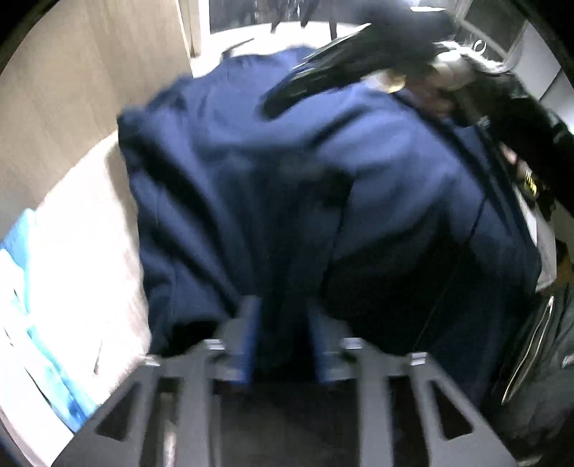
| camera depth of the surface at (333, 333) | 80mm |
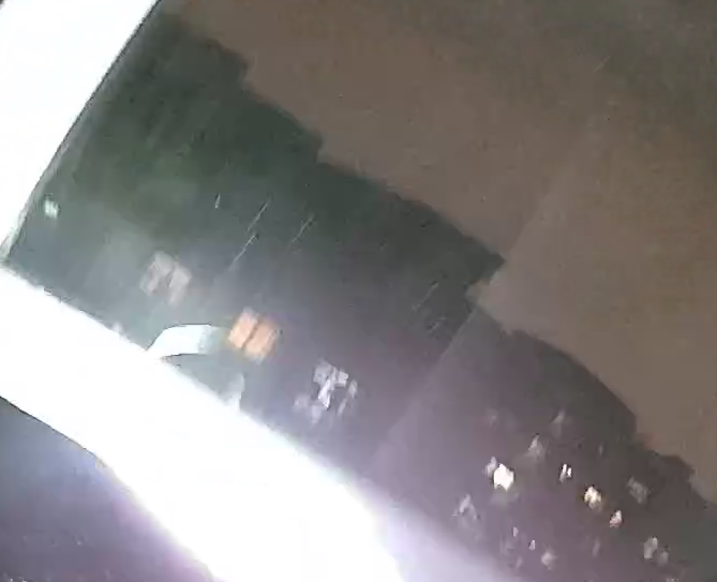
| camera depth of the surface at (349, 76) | 575mm |
